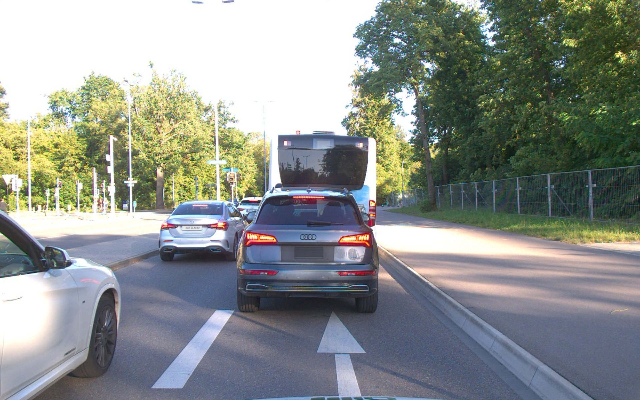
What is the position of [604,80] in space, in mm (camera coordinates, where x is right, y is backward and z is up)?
(10322, -19876, 4094)

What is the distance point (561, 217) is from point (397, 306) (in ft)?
52.2

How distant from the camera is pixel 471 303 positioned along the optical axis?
698cm

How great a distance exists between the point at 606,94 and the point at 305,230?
62.8 ft

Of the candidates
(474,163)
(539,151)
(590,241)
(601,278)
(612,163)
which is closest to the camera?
(601,278)

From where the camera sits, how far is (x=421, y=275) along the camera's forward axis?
9.60 metres

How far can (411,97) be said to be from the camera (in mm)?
41586

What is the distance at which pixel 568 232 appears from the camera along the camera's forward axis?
1658cm

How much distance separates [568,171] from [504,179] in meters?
12.1

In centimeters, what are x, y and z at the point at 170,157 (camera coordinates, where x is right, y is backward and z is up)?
(-1962, -6813, 477)

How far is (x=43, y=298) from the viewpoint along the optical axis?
345 cm

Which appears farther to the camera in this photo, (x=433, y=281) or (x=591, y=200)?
(x=591, y=200)

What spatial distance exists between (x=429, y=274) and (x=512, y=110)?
28095mm

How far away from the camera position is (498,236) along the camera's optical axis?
55.9 ft

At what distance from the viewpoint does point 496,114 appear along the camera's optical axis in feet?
96.9

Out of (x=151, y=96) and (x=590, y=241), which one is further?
(x=151, y=96)

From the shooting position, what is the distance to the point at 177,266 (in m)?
11.9

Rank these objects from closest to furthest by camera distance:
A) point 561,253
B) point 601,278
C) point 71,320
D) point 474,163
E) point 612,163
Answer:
point 71,320
point 601,278
point 561,253
point 612,163
point 474,163

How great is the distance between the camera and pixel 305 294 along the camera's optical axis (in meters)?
6.62

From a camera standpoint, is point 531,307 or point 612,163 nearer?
point 531,307

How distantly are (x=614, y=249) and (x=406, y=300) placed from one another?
6824mm

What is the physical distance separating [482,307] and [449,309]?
62cm

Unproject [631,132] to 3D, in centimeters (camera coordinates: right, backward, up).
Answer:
(1078, -1893, 214)
